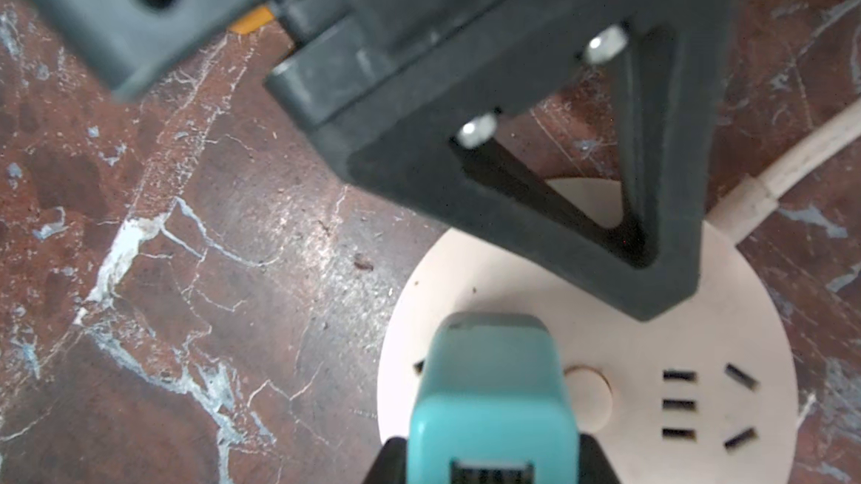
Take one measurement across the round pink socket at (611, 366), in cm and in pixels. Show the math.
Physical size: about 9.9 cm
Edges: (416, 266), (793, 459)
Size in the image = sqrt((793 - 416)^2 + (459 - 266)^2) = 424 px
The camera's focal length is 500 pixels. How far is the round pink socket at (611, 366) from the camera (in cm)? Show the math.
Depth = focal length * physical size / size in the image = 500 * 9.9 / 424 = 11.7 cm
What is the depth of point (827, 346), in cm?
14.2
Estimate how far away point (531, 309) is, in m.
0.125
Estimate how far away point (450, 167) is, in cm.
7.4
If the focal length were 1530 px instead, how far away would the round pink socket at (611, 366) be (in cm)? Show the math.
Depth = focal length * physical size / size in the image = 1530 * 9.9 / 424 = 35.7 cm
